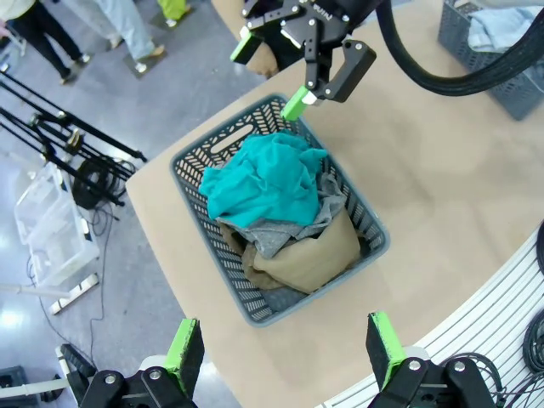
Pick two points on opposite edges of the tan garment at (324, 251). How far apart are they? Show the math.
True size ≈ 13.8 cm
Endpoints: (274, 277), (356, 235)
Apparent size = √((356 - 274)² + (277 - 235)²) = 92 px
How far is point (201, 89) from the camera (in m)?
1.744
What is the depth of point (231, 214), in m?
0.385
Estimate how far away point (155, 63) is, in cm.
191.0
